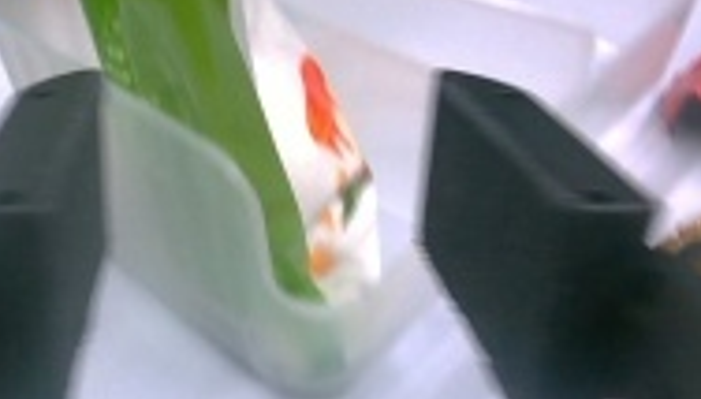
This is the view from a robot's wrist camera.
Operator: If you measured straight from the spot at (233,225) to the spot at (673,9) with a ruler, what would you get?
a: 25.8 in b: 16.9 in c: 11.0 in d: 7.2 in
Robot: d
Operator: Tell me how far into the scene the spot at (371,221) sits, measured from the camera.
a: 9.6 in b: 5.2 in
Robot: a
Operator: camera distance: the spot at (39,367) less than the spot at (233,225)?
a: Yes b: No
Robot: a
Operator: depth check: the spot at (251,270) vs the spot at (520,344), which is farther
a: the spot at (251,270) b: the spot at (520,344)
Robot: a
